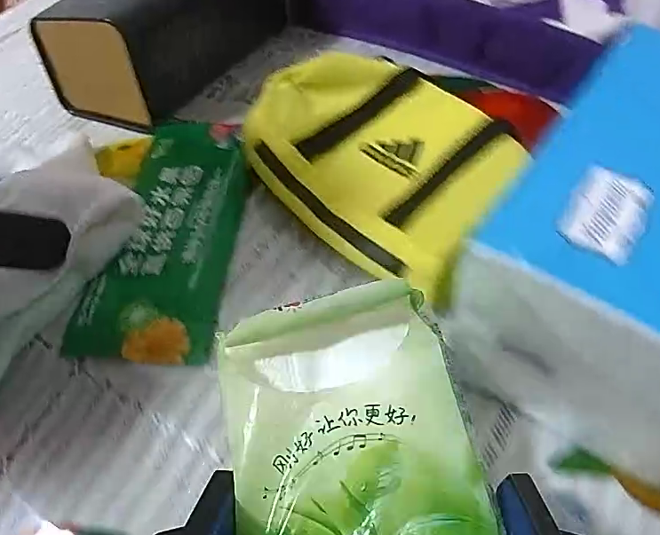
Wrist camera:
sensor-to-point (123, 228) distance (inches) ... 7.2
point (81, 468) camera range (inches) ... 5.5
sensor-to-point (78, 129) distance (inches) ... 10.1
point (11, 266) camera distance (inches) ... 5.9
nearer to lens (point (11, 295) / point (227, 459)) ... point (227, 459)
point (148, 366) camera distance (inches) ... 6.3
